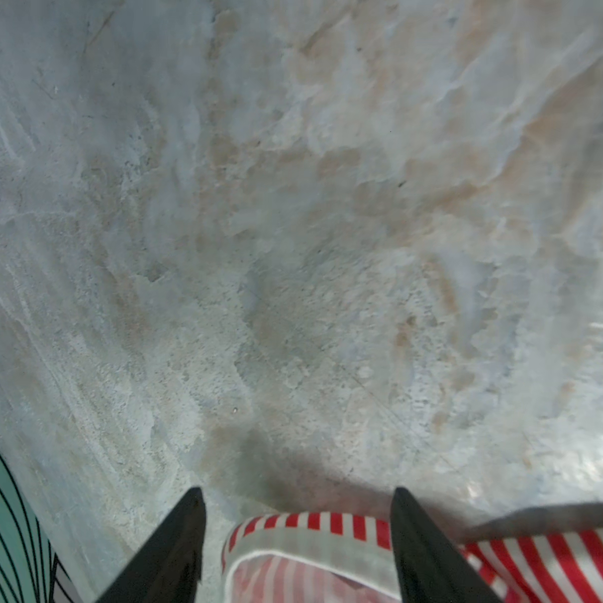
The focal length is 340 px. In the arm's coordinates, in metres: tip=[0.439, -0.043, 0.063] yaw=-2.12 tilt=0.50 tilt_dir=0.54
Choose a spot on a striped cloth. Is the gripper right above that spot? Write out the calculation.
Striped cloth: at (299, 558)
Where the gripper would land: (350, 410)
Offset right in the picture ~ -0.014 m
Offset up in the picture ~ -0.058 m
Picture right, in the arm's axes = (cos(yaw), sin(yaw)) = (cos(-2.12), sin(-2.12)) = (-0.522, -0.853)
Picture up, in the arm's axes = (-sin(yaw), cos(yaw)) = (0.853, -0.522)
Move = offset right * picture right + offset up * picture up = -0.014 * (-0.522, -0.853) + (-0.058) * (0.853, -0.522) = (-0.042, 0.042) m
Target = tip + move = (0.439, -0.043) + (-0.042, 0.042) = (0.397, -0.001) m
Distance to move = sqrt((-0.042)**2 + 0.042**2) = 0.059 m
Lined up (within 0.02 m)? 0.059 >= 0.02, so no
